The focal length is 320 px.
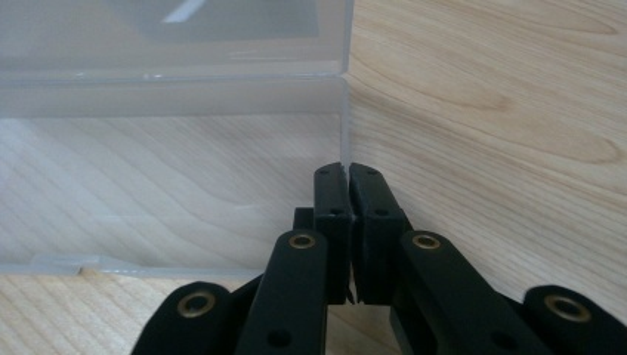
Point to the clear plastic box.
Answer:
(170, 95)

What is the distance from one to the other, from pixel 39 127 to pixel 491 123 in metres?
0.191

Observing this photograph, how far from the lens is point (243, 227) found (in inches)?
4.61

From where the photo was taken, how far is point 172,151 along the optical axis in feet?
0.435

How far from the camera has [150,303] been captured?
0.357ft

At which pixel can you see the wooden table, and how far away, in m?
(502, 95), 0.134 m

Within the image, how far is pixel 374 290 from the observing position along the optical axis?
7.5 cm

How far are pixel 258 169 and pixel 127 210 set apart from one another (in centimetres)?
5.2

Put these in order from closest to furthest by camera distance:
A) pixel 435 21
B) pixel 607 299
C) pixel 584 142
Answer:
pixel 607 299 < pixel 584 142 < pixel 435 21

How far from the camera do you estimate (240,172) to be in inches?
4.98

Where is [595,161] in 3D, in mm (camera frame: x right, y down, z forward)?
(105, -6, 119)

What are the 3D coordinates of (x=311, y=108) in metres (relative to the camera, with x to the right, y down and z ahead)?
(-0.001, -0.027, 0.125)

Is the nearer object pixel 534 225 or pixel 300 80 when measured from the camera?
pixel 534 225

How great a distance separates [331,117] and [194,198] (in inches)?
2.50

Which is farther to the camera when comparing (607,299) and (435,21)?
(435,21)

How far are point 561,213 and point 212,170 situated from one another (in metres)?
0.129

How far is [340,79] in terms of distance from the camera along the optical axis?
0.453 feet

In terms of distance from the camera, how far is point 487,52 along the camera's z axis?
144mm

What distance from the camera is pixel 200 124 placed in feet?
0.419
